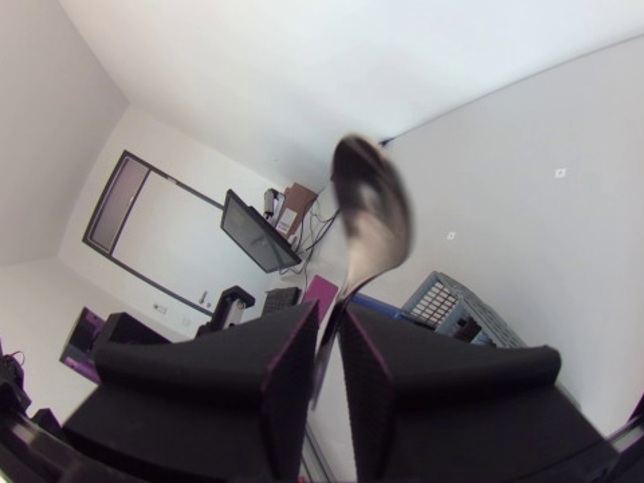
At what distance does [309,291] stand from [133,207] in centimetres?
242.5

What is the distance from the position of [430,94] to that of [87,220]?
326.3 centimetres

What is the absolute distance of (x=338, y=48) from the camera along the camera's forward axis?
2.380 ft

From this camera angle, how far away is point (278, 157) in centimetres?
202.1

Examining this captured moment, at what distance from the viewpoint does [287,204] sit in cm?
246.4

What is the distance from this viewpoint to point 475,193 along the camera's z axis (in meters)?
0.505

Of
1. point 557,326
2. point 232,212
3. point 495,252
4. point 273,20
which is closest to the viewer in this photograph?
point 557,326

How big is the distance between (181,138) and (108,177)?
35.51 inches

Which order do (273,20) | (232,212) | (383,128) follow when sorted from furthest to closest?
(232,212), (383,128), (273,20)

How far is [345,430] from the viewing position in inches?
19.91

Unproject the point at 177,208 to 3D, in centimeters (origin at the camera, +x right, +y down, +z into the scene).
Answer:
(-138.9, -30.2, 269.6)

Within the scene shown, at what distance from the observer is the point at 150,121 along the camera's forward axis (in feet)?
8.371

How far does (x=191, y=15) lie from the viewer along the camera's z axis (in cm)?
79.3

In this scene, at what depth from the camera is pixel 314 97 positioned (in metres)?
1.048

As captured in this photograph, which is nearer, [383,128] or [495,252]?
[495,252]

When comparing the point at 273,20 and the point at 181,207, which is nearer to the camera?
the point at 273,20

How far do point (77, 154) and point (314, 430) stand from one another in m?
3.007

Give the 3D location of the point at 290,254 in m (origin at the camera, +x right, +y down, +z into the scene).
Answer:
(-0.117, 0.048, 1.133)

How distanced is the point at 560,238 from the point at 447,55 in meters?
0.496

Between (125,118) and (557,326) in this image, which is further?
(125,118)

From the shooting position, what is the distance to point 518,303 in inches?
12.83

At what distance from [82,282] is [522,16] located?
3716mm

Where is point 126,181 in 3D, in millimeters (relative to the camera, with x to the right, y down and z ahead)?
(-1965, -570, 2570)
